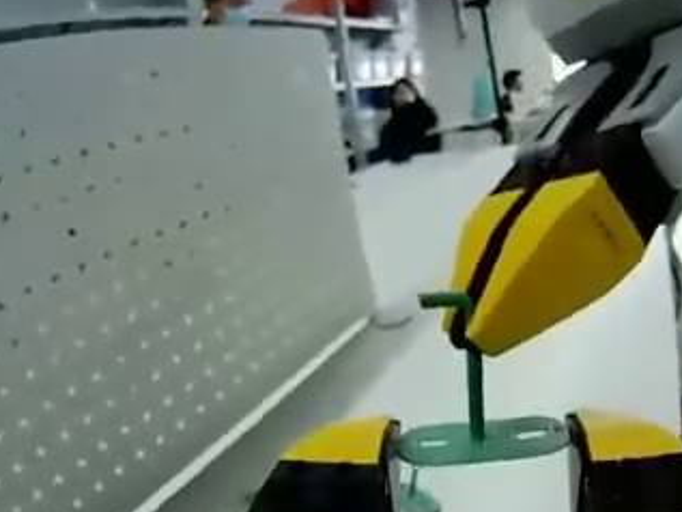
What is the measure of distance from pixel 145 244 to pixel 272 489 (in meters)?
0.320

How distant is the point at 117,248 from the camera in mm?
336

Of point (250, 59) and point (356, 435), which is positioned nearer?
point (356, 435)

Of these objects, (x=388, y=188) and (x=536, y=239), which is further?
(x=388, y=188)

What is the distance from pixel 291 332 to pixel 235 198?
0.507ft

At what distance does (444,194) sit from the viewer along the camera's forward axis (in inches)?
47.41

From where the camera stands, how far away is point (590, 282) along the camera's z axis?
0.095 m

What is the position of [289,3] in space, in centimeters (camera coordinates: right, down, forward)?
(-60.3, -224.9, 374.6)

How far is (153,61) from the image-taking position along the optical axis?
34.6 centimetres

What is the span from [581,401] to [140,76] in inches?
18.12

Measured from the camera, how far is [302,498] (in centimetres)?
7.6

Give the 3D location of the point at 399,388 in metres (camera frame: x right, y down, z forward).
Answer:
(0.053, 0.133, 0.444)

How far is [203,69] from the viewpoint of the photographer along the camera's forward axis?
388mm

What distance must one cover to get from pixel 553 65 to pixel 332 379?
16.606ft

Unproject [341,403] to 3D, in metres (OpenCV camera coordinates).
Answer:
(-0.006, 0.146, 0.445)

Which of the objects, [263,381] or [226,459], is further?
[263,381]

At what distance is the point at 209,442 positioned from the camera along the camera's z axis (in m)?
0.400

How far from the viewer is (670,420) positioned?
27.3 cm

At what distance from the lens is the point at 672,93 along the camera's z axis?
0.295 feet

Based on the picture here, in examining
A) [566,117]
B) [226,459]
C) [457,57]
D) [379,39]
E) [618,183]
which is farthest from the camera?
[457,57]

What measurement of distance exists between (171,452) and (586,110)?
404 mm

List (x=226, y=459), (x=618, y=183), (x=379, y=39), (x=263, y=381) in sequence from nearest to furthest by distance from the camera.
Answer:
(x=618, y=183)
(x=226, y=459)
(x=263, y=381)
(x=379, y=39)

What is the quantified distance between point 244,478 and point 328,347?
0.691 feet
